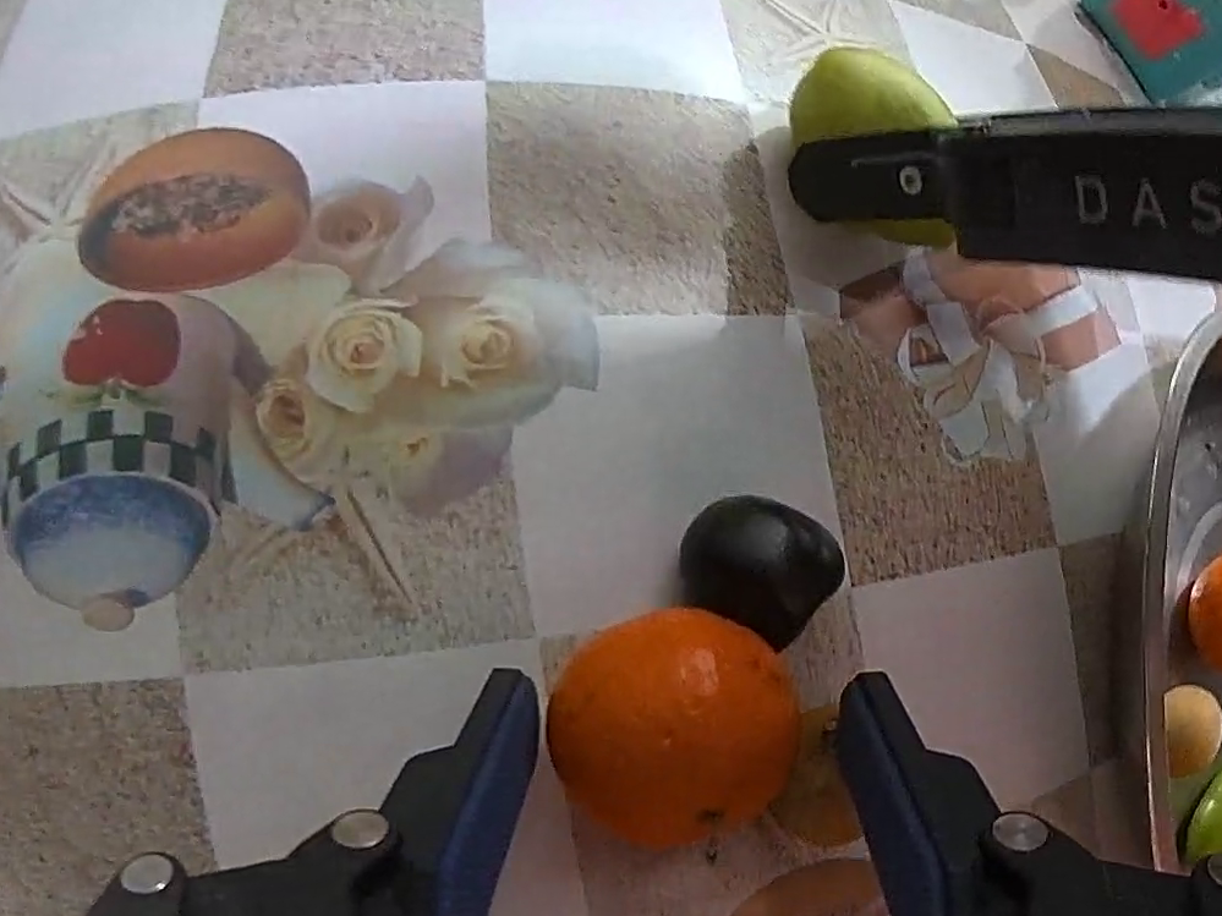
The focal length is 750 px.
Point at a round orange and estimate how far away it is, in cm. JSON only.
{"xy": [675, 724], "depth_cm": 10.2}
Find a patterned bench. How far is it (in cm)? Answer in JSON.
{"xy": [547, 21], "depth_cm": 16.0}
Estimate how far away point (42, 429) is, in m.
0.106
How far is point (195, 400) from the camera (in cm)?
11.9
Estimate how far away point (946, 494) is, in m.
0.171
